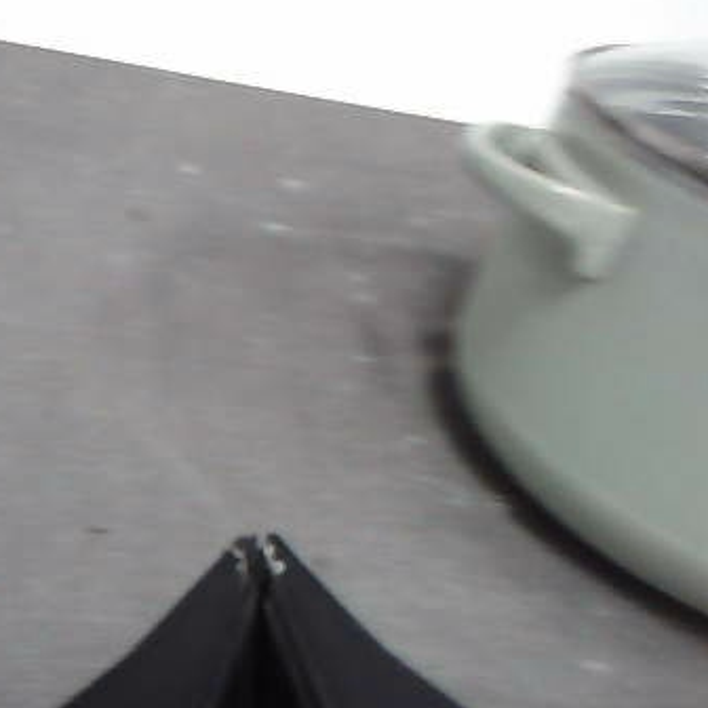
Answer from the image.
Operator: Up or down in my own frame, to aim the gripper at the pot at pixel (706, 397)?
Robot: down
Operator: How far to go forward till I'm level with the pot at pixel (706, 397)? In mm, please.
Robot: 147
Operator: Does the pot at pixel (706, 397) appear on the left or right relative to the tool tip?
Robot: right
